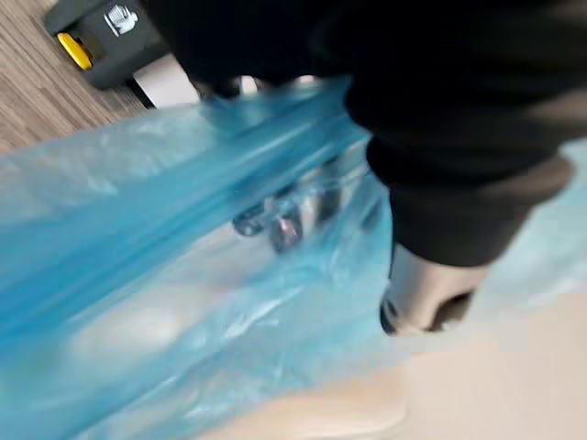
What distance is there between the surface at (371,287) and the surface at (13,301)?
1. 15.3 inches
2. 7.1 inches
2.

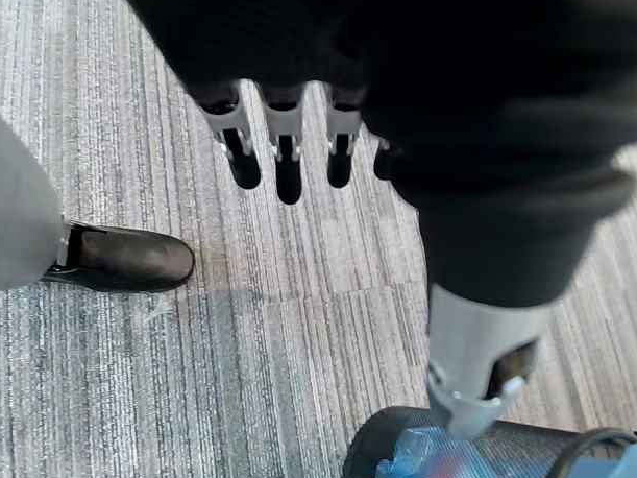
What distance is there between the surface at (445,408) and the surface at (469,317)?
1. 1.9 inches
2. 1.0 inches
1.

